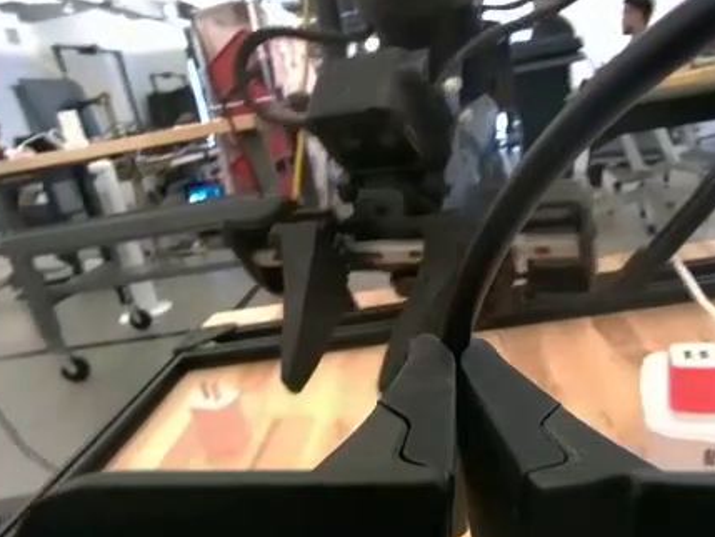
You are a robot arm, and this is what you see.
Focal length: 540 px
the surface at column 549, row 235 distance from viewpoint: 230 mm
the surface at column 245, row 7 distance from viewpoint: 3619 mm
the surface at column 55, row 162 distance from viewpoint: 2147 mm
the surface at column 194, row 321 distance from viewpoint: 2959 mm
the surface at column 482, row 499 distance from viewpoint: 80 mm
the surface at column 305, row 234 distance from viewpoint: 254 mm
